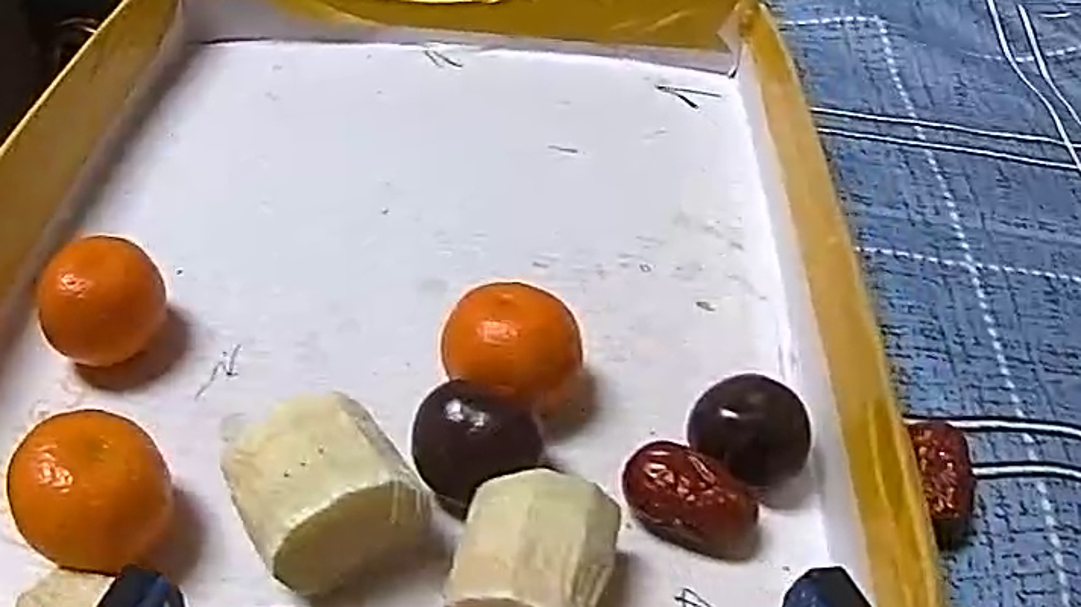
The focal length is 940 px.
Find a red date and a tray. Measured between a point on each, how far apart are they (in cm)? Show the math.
Red date: pixel (691, 500), depth ≈ 19.4 cm
Tray: pixel (843, 284), depth ≈ 21.4 cm
Difference across the image ≈ 6.3 cm
Depth difference = 21.4 - 19.4 = 2.0 cm
Straight-line distance = √(difference across the image² + depth difference²) = √(6.3² + 2.0²) = 6.6 cm
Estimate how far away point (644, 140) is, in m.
0.314
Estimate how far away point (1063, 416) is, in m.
0.227
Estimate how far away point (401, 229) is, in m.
0.278
